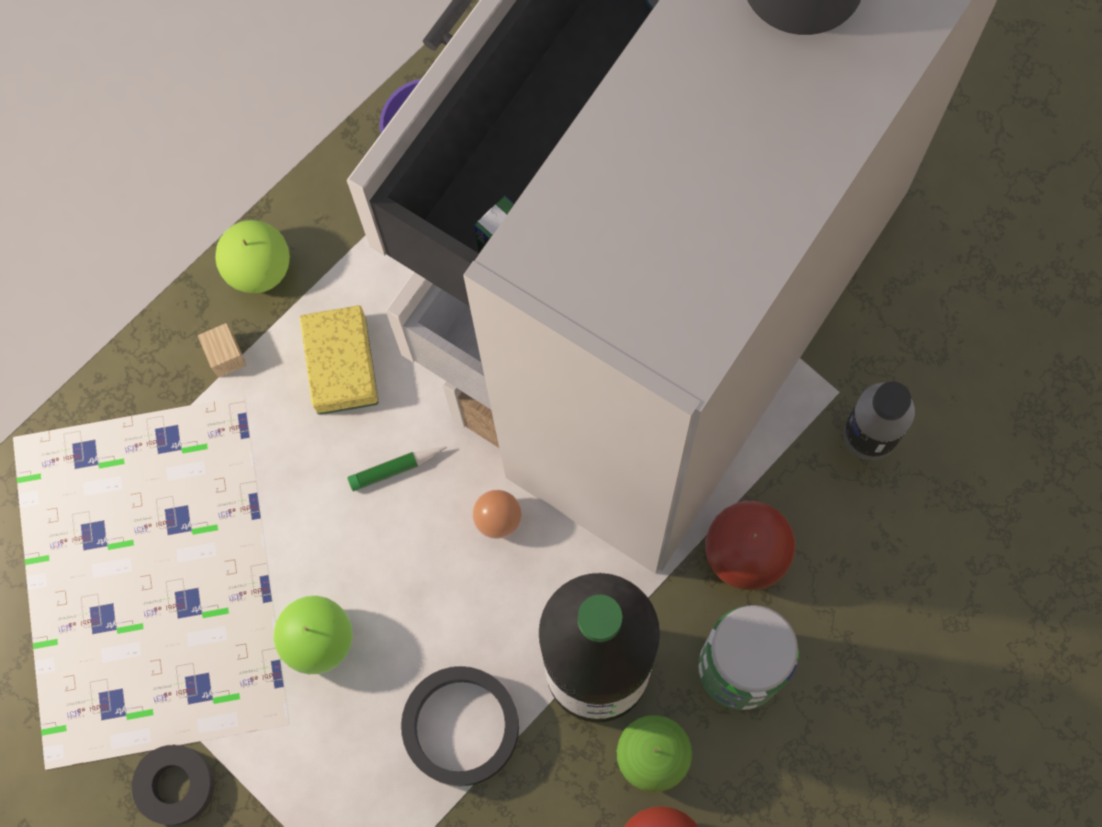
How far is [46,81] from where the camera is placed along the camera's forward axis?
2557mm

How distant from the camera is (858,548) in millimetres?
1450

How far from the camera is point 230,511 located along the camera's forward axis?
147.0 cm

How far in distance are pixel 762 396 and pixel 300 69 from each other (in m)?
1.43

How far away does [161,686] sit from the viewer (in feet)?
4.69

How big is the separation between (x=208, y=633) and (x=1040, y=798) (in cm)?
72.1

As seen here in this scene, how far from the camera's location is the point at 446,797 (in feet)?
4.59

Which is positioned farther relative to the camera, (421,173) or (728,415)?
(728,415)

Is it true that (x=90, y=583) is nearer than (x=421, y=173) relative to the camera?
No

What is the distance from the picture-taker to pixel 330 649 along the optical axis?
1382 millimetres

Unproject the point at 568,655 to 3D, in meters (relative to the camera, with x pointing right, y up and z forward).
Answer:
(0.013, -0.170, 1.170)

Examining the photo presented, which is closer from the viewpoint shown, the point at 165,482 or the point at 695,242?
the point at 695,242

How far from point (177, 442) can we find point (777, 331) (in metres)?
0.62

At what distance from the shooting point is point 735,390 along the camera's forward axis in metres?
1.08

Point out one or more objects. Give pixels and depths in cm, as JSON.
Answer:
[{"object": "marker", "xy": [390, 468], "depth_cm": 146.2}, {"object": "block", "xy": [221, 350], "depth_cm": 147.7}]

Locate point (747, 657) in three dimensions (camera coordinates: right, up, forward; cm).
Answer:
(15.3, -19.0, 129.4)

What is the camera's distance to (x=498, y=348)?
42.46 inches

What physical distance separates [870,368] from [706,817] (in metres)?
0.42
